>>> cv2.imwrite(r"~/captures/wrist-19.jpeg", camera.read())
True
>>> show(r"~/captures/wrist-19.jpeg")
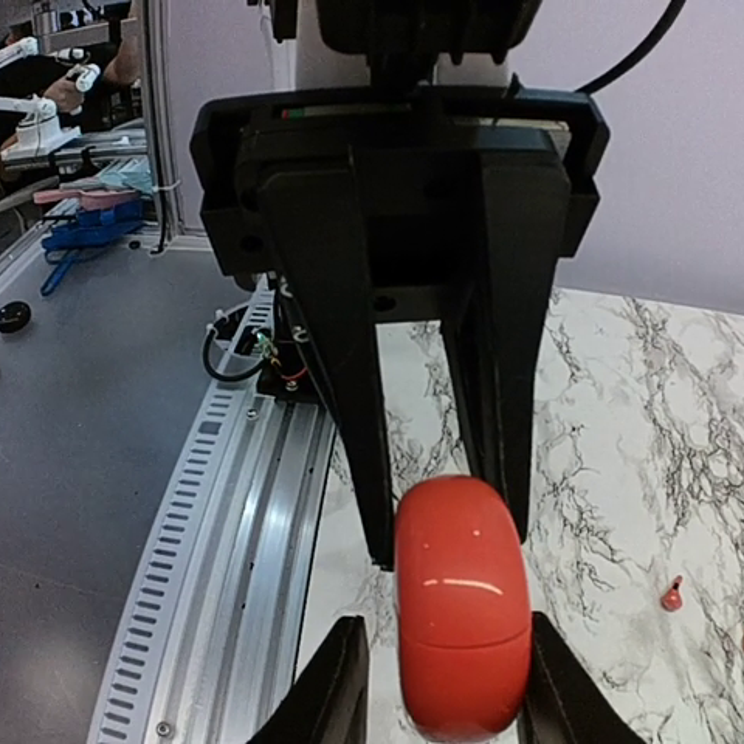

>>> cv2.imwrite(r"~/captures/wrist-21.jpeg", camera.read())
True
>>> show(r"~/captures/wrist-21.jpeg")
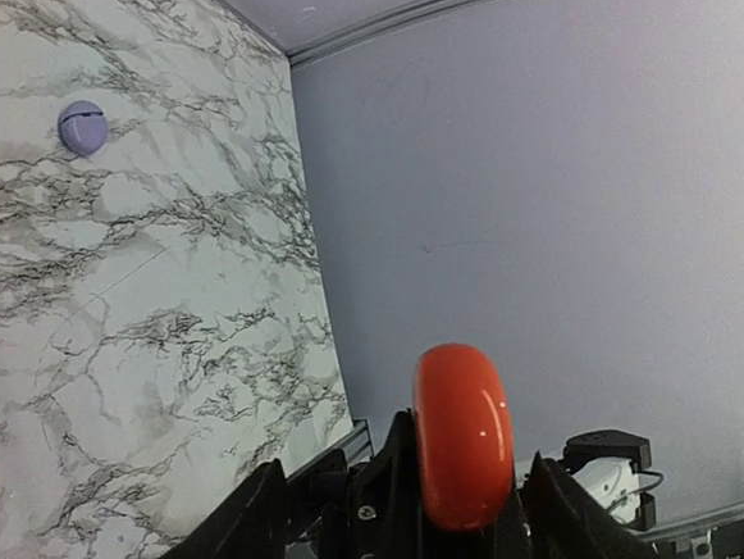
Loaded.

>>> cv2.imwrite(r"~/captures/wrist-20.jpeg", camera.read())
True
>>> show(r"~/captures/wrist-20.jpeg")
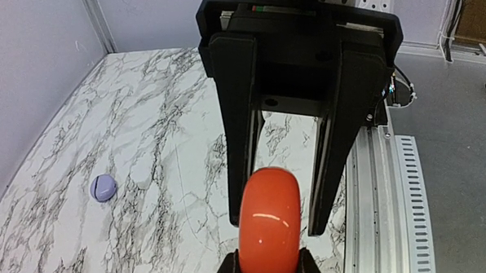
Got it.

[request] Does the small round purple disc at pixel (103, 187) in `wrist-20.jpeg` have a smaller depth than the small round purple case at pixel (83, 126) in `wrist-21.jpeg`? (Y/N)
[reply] N
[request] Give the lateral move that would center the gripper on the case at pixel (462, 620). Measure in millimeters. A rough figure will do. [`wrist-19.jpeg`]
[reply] 2 to the right
